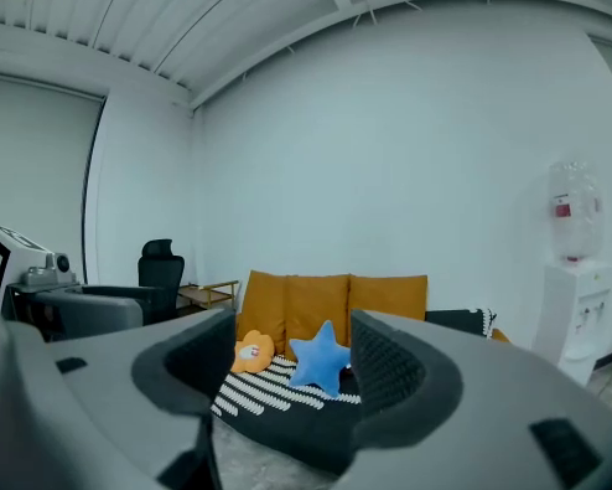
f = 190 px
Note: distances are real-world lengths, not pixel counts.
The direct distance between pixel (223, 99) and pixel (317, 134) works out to 1.35 meters.
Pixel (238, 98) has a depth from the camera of 1.46 meters.
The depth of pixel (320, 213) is 1.16 meters.
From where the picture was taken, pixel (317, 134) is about 1.13 meters away.
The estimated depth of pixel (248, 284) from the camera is 1.33 meters.
